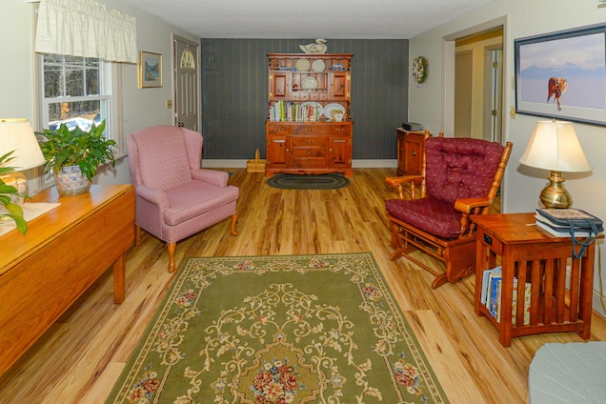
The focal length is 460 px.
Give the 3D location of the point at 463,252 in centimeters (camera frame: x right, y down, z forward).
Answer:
(111, 35, 317)

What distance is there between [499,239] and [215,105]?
605 cm

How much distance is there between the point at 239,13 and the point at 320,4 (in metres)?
1.09

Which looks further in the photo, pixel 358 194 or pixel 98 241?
pixel 358 194

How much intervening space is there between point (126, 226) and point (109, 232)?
263 millimetres

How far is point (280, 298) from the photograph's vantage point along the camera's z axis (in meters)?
2.95

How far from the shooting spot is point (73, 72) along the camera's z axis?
365 cm

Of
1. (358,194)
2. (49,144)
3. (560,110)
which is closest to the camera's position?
(49,144)

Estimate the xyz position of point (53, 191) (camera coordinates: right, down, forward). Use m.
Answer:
(-1.53, -0.06, 2.80)

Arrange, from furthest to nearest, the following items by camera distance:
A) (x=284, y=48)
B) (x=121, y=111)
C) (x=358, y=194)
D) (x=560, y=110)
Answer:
(x=284, y=48) > (x=358, y=194) > (x=121, y=111) > (x=560, y=110)

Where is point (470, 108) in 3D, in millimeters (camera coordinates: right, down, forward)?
(2704, -1517, 7377)

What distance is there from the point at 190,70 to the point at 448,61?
3624mm

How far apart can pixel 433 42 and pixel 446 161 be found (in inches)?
123

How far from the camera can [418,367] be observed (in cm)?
221

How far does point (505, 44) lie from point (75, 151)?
3505mm

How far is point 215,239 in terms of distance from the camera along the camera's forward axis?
4.16 m

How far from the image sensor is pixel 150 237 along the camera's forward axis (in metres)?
4.22

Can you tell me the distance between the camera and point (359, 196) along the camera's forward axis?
580 cm

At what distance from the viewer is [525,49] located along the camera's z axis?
3530 mm

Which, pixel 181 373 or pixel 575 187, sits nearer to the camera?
pixel 181 373

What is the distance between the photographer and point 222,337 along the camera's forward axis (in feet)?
8.11

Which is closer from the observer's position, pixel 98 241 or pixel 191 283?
pixel 98 241

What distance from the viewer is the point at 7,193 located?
73.8 inches
